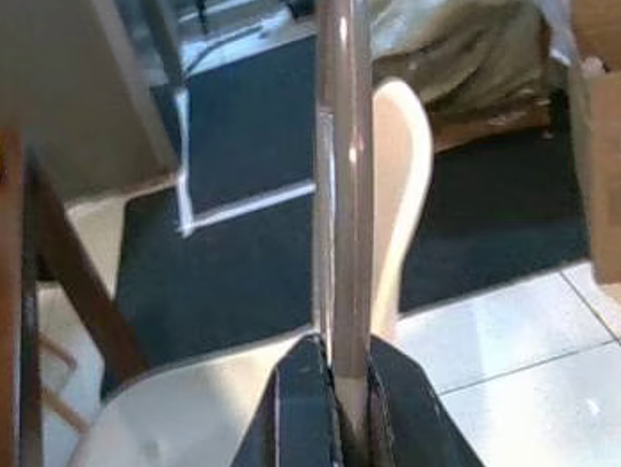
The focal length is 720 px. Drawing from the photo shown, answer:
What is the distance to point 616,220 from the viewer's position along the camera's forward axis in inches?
50.30

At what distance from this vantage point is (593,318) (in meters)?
1.310

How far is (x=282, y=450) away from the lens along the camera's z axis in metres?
0.077

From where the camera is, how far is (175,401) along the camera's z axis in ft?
2.735

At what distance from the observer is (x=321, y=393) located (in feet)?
0.281

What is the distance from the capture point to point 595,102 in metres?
1.151

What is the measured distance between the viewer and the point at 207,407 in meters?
0.819

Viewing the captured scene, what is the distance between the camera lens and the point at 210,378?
0.847 metres

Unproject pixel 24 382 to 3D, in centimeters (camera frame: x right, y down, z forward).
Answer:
(-17.8, 9.2, 43.5)

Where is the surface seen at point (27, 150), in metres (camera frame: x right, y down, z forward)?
(-0.311, -0.090, 0.779)

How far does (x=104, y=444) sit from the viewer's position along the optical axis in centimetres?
82.3
